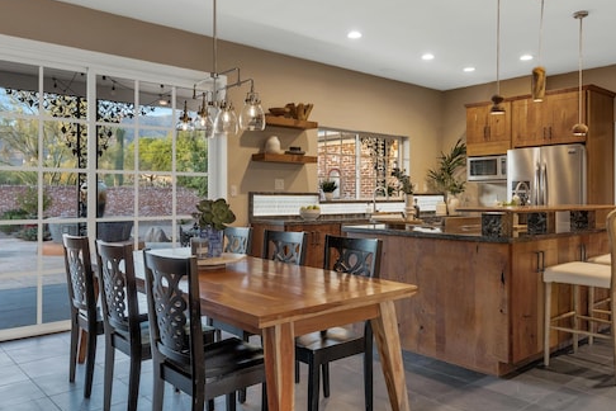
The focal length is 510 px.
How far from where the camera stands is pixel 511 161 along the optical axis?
6266mm

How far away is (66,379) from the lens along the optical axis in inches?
128

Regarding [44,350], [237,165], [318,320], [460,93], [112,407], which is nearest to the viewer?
[318,320]

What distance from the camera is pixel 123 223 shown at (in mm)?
4744

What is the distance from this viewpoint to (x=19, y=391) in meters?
3.09

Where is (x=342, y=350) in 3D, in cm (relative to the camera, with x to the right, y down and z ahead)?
(17, 69, 245)

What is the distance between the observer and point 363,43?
17.4 ft

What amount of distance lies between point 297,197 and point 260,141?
30.9 inches

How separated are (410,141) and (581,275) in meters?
4.33

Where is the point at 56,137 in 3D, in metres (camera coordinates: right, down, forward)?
(-2.10, -0.57, 4.46)

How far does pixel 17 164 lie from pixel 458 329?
3.63 m

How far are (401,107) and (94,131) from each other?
408cm

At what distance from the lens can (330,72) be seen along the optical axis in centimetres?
623

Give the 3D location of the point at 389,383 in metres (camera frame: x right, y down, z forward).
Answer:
(0.37, 0.81, 2.34)

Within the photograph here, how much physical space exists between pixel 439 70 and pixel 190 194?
3.47m

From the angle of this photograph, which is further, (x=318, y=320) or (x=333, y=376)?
(x=333, y=376)

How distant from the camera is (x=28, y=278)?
433cm

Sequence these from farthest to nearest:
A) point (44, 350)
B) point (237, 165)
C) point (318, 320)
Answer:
point (237, 165) > point (44, 350) > point (318, 320)

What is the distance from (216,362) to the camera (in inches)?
87.6

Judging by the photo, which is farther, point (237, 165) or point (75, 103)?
point (237, 165)

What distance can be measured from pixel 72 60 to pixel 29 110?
54 centimetres

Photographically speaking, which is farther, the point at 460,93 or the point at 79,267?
the point at 460,93

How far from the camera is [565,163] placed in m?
5.71
